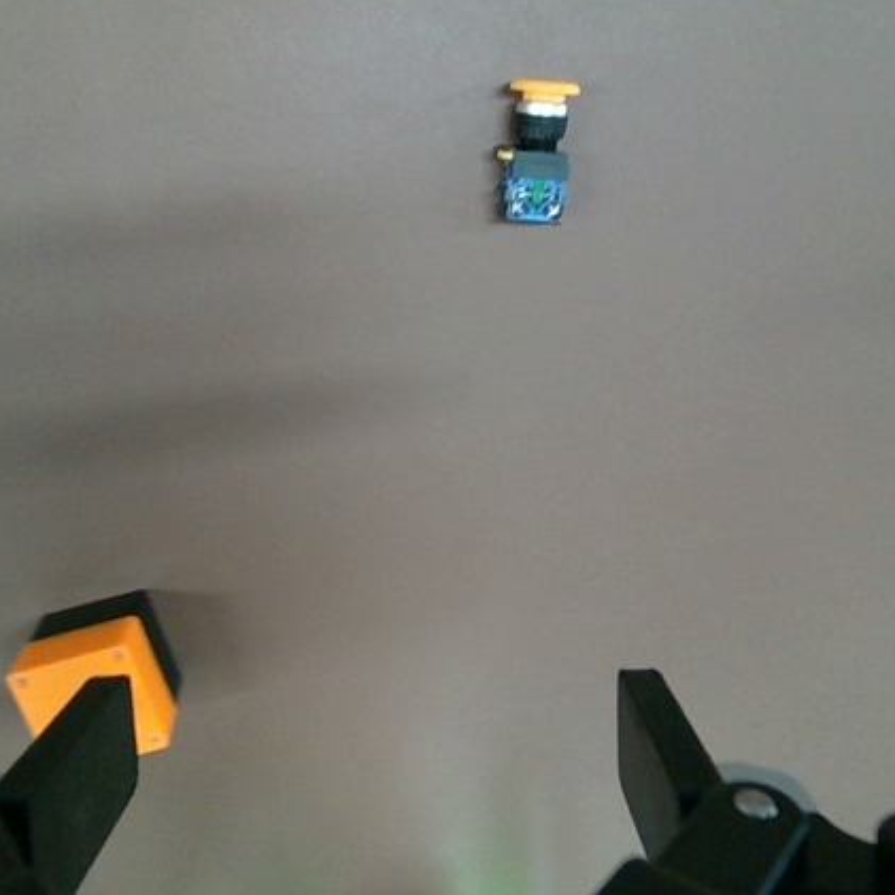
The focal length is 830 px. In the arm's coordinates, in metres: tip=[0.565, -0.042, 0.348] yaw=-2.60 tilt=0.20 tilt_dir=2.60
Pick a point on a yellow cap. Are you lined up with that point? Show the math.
Yellow cap: pixel (555, 92)
Where the gripper would land: (349, 319)
Gap right in the image ≈ 0.115 m
Gap up in the image ≈ 0.128 m
Image right, in the arm's axes = (cos(yaw), sin(yaw)) = (cos(-2.60), sin(-2.60)) = (-0.857, -0.516)
Image up, in the arm's axes = (-sin(yaw), cos(yaw)) = (0.516, -0.857)
Move = gap right · image right + gap up · image up = 0.115 · (-0.857, -0.516) + 0.128 · (0.516, -0.857) = (-0.033, -0.169) m
New position = tip + move = (0.565, -0.042) + (-0.033, -0.169) = (0.532, -0.211) m
Length of the move = √((-0.033)² + (-0.169)²) = 0.172 m
Lined up (within 0.02 m)? 0.172 ≥ 0.02, so no
